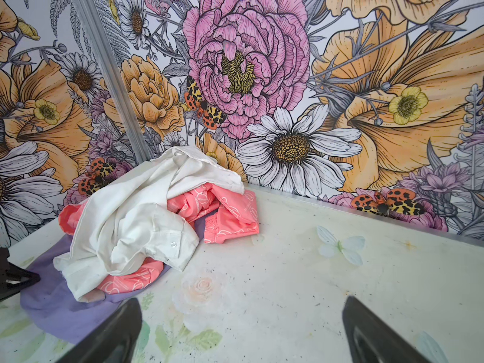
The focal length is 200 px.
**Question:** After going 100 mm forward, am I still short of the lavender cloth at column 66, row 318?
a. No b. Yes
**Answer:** b

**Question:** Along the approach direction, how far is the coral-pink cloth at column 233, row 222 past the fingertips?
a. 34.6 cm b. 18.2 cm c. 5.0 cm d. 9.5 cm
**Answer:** a

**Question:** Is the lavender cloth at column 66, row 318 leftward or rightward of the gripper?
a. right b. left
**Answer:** b

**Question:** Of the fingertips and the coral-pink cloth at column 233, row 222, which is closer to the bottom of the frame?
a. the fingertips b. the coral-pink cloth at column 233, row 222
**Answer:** a

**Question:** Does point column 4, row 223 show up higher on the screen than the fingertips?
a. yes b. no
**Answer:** a

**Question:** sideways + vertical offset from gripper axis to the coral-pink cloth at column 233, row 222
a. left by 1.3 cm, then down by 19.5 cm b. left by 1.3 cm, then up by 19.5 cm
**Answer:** a

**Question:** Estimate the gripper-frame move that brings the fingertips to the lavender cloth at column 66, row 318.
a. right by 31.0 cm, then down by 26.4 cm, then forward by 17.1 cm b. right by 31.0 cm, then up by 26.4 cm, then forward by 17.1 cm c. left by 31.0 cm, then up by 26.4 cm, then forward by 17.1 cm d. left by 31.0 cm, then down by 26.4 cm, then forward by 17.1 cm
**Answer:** d

